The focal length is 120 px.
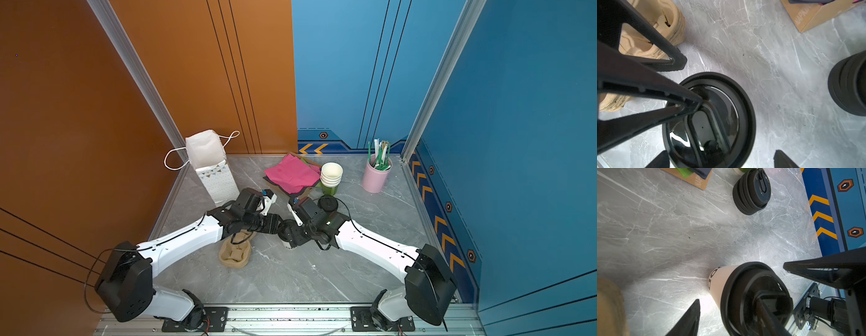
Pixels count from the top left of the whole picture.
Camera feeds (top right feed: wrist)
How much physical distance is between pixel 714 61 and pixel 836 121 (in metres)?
0.221

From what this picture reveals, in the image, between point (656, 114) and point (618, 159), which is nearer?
point (656, 114)

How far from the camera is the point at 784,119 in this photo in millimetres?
210

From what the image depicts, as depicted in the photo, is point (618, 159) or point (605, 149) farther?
point (618, 159)

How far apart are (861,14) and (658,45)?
0.317 metres

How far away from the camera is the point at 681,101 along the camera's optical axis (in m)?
0.079

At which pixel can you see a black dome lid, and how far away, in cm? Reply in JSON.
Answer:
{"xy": [709, 127], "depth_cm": 9.4}

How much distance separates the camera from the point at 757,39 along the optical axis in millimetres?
235

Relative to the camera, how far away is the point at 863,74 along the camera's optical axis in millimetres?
166

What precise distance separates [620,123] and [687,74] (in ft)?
0.573

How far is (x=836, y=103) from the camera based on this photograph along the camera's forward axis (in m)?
0.207

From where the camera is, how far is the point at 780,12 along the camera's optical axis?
0.240m

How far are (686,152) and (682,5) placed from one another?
0.282 meters

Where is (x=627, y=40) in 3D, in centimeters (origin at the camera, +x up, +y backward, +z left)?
(6.5, -18.5, 16.9)

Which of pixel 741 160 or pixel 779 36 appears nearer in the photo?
pixel 741 160

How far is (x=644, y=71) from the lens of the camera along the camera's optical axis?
0.185 ft

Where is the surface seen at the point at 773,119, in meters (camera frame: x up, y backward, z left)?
(-0.057, -0.211, -0.070)

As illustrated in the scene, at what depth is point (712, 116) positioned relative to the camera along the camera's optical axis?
95 millimetres
